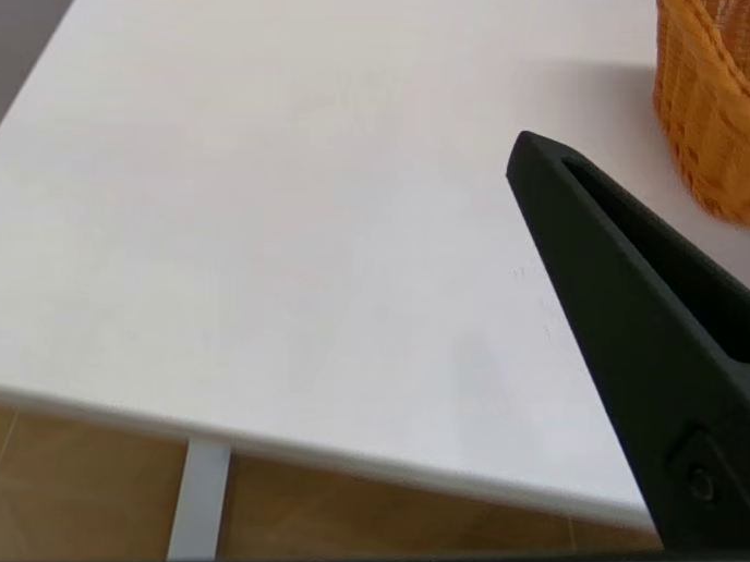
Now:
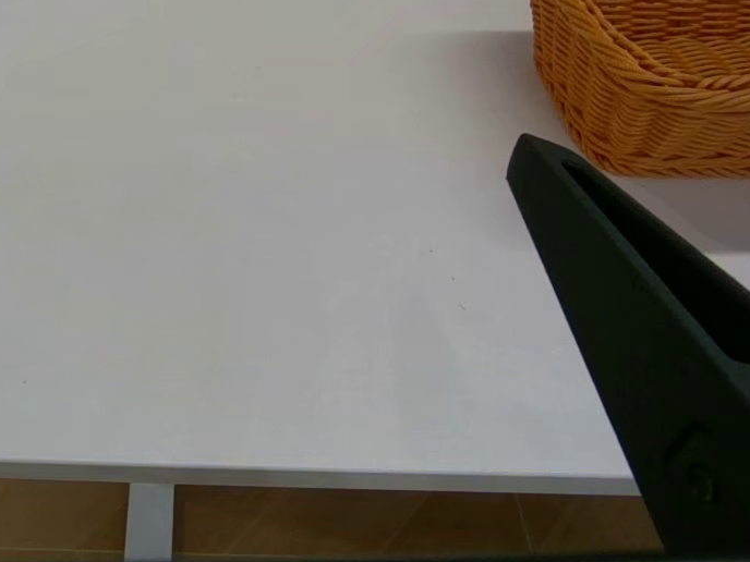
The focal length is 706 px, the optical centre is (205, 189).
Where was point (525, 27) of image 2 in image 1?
[650, 64]
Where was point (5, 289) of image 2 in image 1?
[116, 255]
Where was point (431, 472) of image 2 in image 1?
[497, 481]
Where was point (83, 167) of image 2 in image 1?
[195, 151]
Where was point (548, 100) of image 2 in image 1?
[663, 139]
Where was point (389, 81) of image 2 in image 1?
[500, 101]
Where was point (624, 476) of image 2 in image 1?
hidden
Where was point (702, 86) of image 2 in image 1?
out of view
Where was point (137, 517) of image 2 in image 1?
[190, 487]
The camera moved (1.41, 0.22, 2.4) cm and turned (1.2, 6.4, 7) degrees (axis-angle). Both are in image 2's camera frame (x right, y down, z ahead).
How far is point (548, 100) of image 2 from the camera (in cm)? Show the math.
Same point in image 1: (663, 139)
Lens distortion: small
With the camera's turn undone = (663, 139) rotated by (-1.2, -6.4, -7) degrees = (550, 109)
Disparity in y = 109 - 100 = 9 px, too small to triangulate
Estimated depth: about 44.7 cm
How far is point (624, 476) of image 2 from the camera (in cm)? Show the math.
Same point in image 1: hidden, so can't triangulate
Estimated depth: about 27.9 cm
